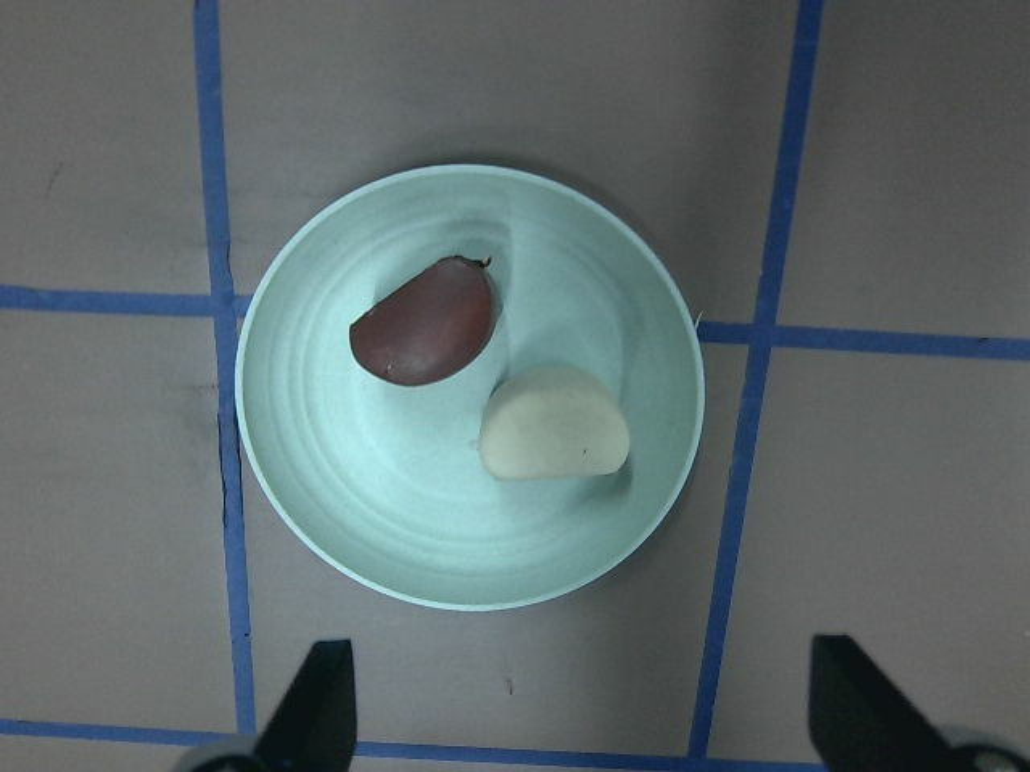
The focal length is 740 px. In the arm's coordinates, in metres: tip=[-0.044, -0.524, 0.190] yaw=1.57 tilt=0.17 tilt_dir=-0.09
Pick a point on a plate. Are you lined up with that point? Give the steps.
Plate: pixel (366, 462)
Spot straight below the gripper: (555, 431)
Offset right in the picture ≈ -0.087 m
Offset up in the picture ≈ -0.028 m
Picture right, in the arm's axes = (cos(yaw), sin(yaw)) = (cos(1.57), sin(1.57)) = (0.001, 1.000)
Picture up, in the arm's axes = (-sin(yaw), cos(yaw)) = (-1.000, 0.001)
Move = offset right × picture right + offset up × picture up = -0.087 × (0.001, 1.000) + (-0.028) × (-1.000, 0.001) = (0.028, -0.087) m
Goal = tip + move = (-0.044, -0.524) + (0.028, -0.087) = (-0.016, -0.611) m
Distance to move = √(0.028² + (-0.087)²) = 0.091 m
Lined up (within 0.02 m)? 0.091 ≥ 0.02, so no
